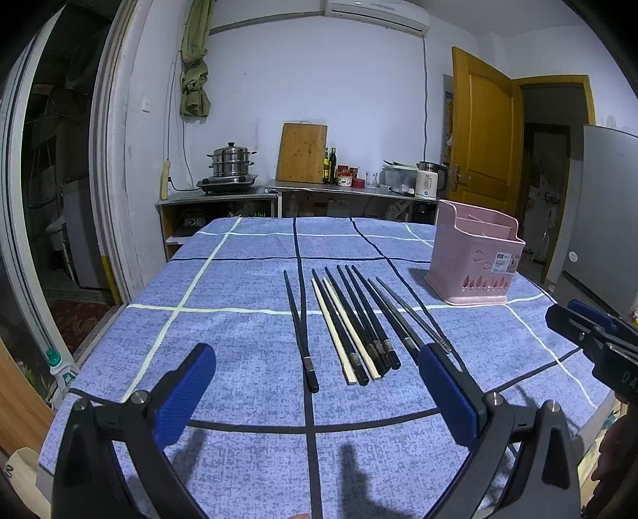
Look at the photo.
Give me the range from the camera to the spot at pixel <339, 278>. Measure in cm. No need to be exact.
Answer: 38 centimeters.
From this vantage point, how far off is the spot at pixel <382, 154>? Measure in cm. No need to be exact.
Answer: 163 centimeters.
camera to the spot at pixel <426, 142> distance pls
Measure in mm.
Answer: 1606 millimeters.
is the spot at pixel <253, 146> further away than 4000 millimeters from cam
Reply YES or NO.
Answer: NO.
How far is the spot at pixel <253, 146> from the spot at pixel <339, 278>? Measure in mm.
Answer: 1549 millimeters.
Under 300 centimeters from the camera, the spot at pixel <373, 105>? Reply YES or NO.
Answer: YES.
